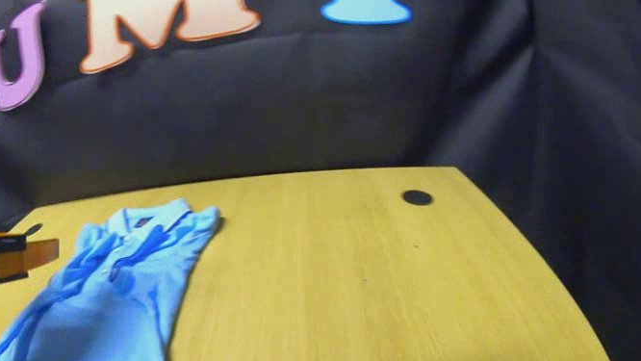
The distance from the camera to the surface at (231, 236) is 17.0 inches.
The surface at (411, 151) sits 25.0 inches from the camera.
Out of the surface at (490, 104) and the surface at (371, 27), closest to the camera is the surface at (371, 27).
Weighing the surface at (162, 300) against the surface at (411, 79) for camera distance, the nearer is the surface at (162, 300).
